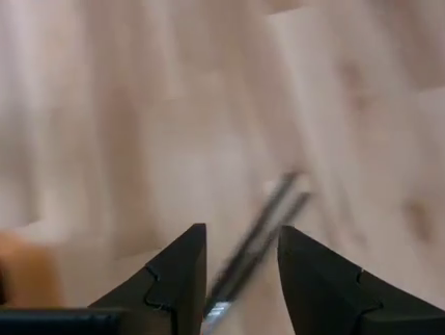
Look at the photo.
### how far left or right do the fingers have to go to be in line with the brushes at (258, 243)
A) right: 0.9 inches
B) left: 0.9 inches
A) right: 0.9 inches

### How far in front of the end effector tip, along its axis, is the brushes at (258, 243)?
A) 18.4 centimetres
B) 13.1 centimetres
B) 13.1 centimetres

